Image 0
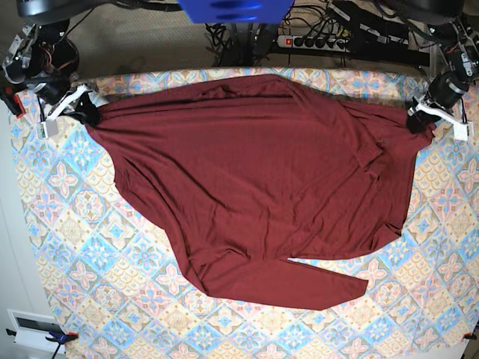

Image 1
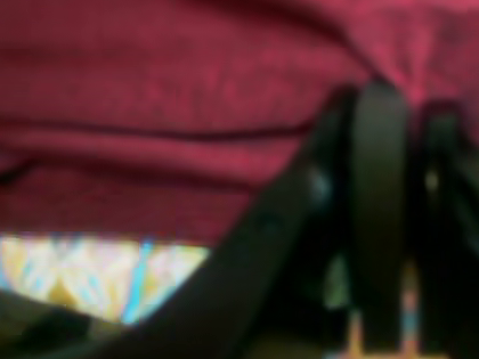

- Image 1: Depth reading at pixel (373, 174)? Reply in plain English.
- It's 9.5 centimeters away.
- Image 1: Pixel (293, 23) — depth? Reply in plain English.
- Depth: 19.3 centimeters.
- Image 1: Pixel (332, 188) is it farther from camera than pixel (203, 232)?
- No.
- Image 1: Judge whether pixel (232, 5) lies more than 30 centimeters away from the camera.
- No.
